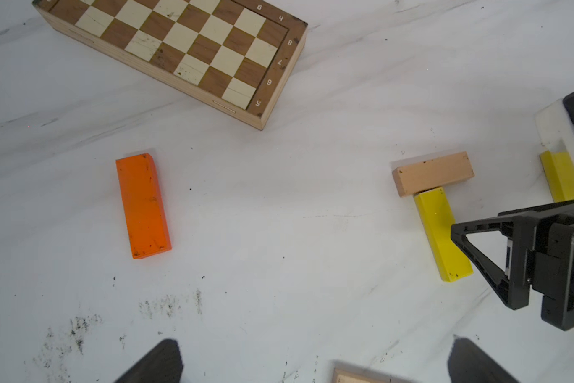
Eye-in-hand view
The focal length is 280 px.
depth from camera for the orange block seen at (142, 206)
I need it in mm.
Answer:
259 mm
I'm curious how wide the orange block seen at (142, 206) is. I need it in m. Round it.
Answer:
0.03 m
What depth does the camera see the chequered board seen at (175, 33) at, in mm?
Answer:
285 mm
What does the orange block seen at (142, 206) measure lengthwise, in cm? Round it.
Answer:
9 cm
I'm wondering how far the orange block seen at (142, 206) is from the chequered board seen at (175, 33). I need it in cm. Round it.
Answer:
16 cm
